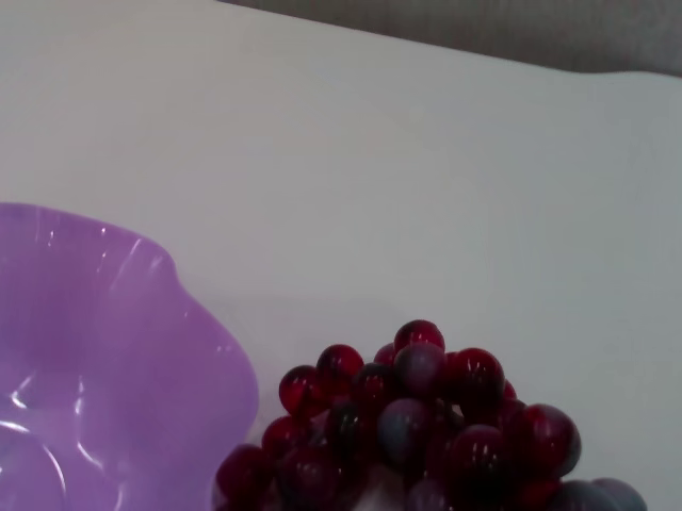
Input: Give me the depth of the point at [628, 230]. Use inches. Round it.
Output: 13 in from the camera.
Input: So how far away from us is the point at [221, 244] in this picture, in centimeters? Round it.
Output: The camera is 32 cm from the point at [221, 244].
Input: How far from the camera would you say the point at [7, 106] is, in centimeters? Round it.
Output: Looks like 42 cm.
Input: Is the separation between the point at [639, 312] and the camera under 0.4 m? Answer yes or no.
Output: yes
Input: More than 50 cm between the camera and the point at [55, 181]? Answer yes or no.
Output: no
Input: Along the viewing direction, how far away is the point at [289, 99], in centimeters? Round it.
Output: Somewhere near 44 cm.
